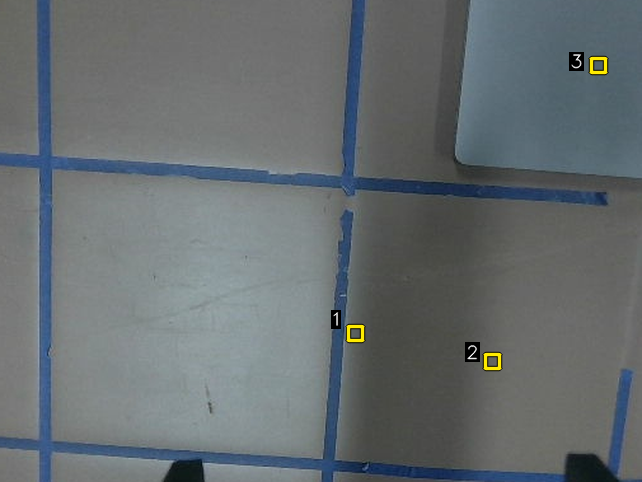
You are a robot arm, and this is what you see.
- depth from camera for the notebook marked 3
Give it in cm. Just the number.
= 44.6
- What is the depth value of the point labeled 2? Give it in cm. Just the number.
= 48.4
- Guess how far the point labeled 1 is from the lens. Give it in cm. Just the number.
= 48.5
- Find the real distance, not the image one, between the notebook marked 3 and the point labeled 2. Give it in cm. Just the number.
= 24.6
